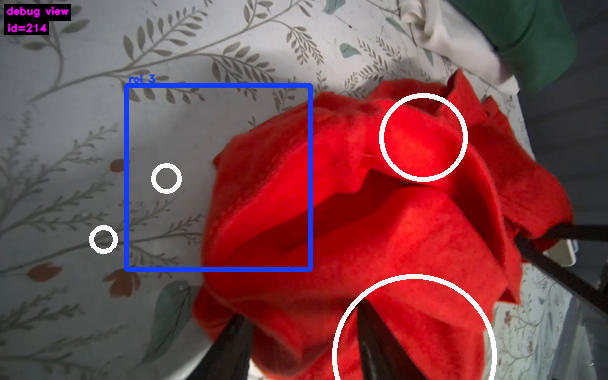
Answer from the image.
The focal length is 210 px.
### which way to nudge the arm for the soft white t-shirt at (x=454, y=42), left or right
right

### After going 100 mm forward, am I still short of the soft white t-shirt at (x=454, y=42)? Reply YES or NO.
YES

